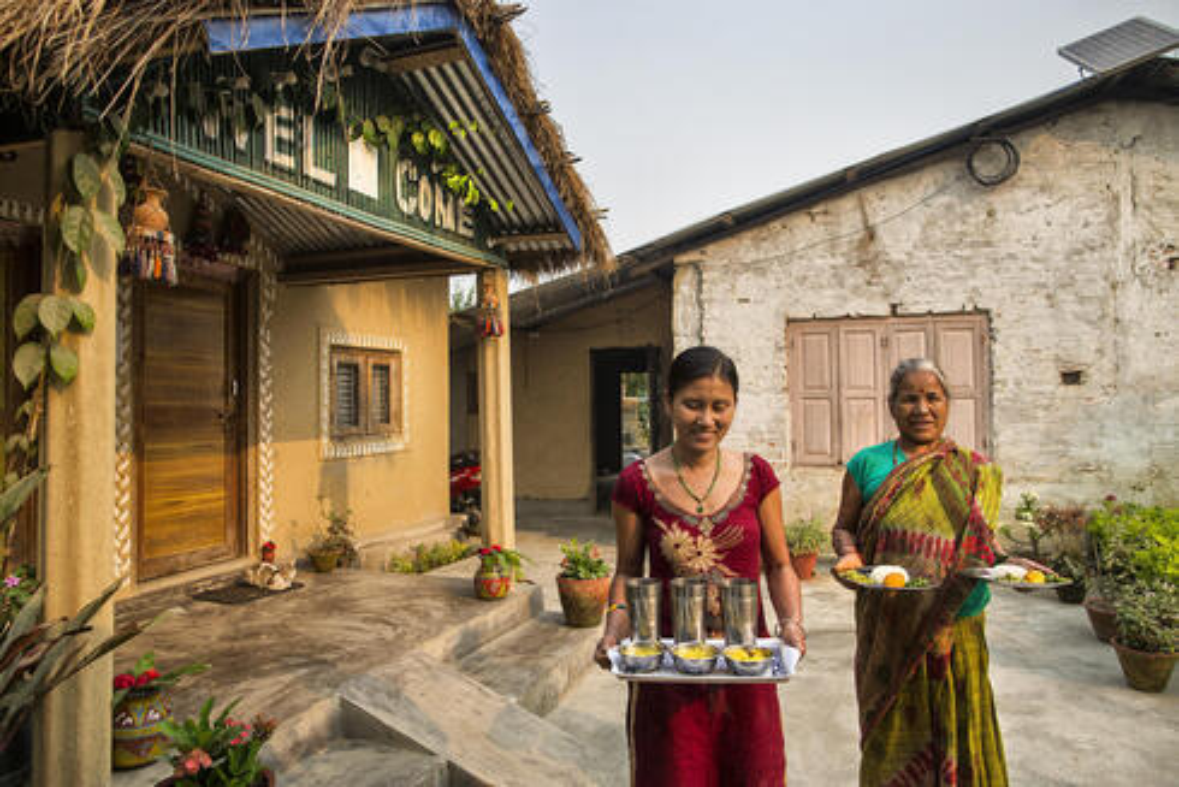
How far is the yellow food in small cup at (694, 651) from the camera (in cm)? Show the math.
Opposite edges: (672, 651), (717, 651)
True span ≈ 11.1 cm
Span in the image = 717 - 672 = 45 px
Focal length ≈ 740 px
Distance = focal length · true span / span in the image = 740 · 11.1 / 45 = 182.5 cm
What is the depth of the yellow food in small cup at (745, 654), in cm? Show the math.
Opposite edges: (723, 653), (772, 653)
True span ≈ 12.0 cm
Span in the image = 772 - 723 = 49 px
Distance = focal length · true span / span in the image = 740 · 12.0 / 49 = 181.2 cm
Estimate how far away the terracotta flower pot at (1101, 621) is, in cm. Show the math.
Opposite edges: (1093, 599), (1109, 643)
True span ≈ 34.5 cm
Span in the image = √((1109 - 1093)² + (643 - 599)²) = 47 px
Distance = focal length · true span / span in the image = 740 · 34.5 / 47 = 543.2 cm
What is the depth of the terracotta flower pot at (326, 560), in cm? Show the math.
Opposite edges: (308, 558), (341, 558)
True span ≈ 28.6 cm
Span in the image = 341 - 308 = 33 px
Distance = focal length · true span / span in the image = 740 · 28.6 / 33 = 641.3 cm
